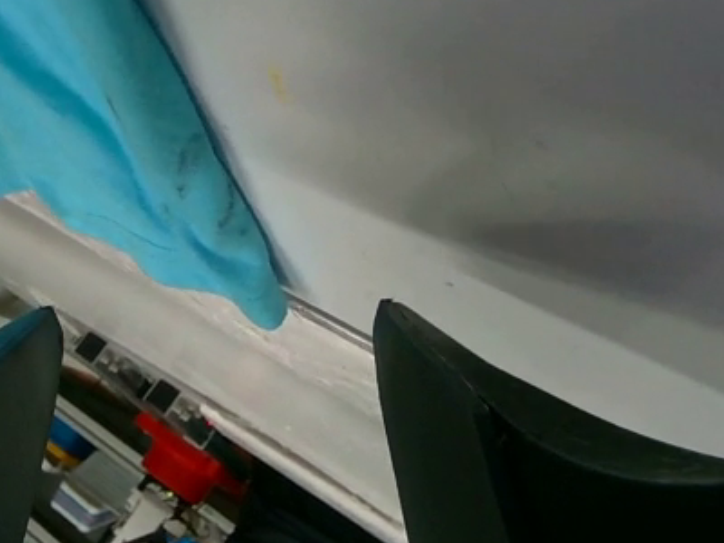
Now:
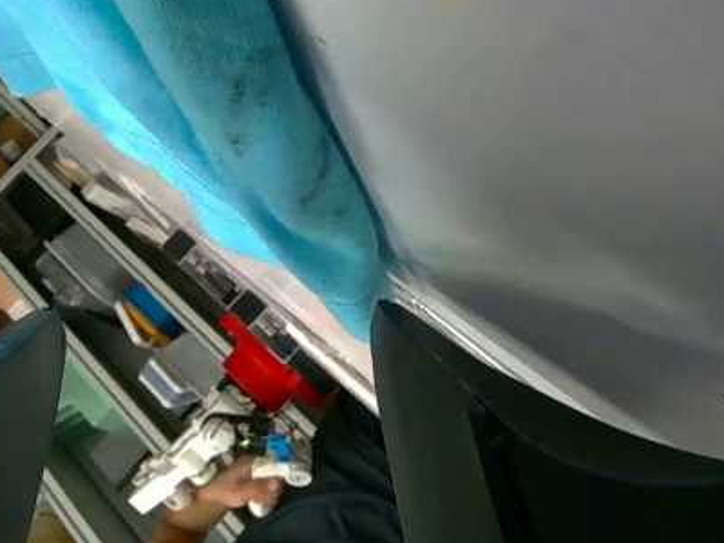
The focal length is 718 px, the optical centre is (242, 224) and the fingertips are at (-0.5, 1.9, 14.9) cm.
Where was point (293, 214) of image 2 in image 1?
[214, 236]
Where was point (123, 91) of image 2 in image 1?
[98, 174]
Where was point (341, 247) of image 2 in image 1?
[245, 258]
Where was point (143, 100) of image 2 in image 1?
[110, 180]
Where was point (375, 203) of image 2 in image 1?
[262, 227]
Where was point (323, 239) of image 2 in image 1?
[234, 254]
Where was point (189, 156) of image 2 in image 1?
[139, 215]
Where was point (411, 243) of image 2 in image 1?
[287, 249]
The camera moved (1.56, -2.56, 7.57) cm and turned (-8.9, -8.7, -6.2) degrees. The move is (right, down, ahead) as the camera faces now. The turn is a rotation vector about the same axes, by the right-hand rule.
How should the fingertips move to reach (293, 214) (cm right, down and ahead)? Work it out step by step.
Match in image 1: (214, 236)
Lens distortion: small
Without the rotation = (214, 236) rotated by (8.9, 8.7, 6.2) degrees = (329, 126)
Parallax in y = 126 − 214 = -88 px
Pixels from centre = 126 − 224 = -98 px
Depth = (focal length × move down − pixels from centre × move ahead) ÷ parallax = (718 × (-2.56) − (-98) × 7.57) ÷ (-88) = (-1838.08 − (-741.86)) ÷ (-88) = -1096.22 ÷ (-88) = 12.5 cm
Right of the camera = (x − centre x) × depth ÷ focal length = (293 − 242) × 12.5 ÷ 718 = 0.9 cm
Down from the camera = (y − centre y) × depth ÷ focal length = (214 − 224) × 12.5 ÷ 718 = -0.2 cm
From the fingertips = (right, down, depth) − fingertips = (0.9, -0.2, 12.5) − (-0.5, 1.9, 14.9) = (1.4, -2.1, -2.4) cm
Between the fingers? no
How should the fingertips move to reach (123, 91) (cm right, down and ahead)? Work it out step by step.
Match in image 1: (98, 174)
Lens distortion: small
Without the rotation = (98, 174) rotated by (8.9, 8.7, 6.2) degrees = (219, 52)
Parallax in x = 219 − 123 = 96 px
Pixels from centre = 219 − 242 = -23 px
Depth = (focal length × move right − pixels from centre × move ahead) ÷ parallax = (718 × 1.56 − (-23) × 7.57) ÷ 96 = (1120.08 − (-174.11)) ÷ 96 = 1294.19 ÷ 96 = 13.5 cm
Right of the camera = (x − centre x) × depth ÷ focal length = (123 − 242) × 13.5 ÷ 718 = -2.2 cm
Down from the camera = (y − centre y) × depth ÷ focal length = (91 − 224) × 13.5 ÷ 718 = -2.5 cm
From the fingertips = (right, down, depth) − fingertips = (-2.2, -2.5, 13.5) − (-0.5, 1.9, 14.9) = (-1.7, -4.4, -1.4) cm
Between the fingers? no
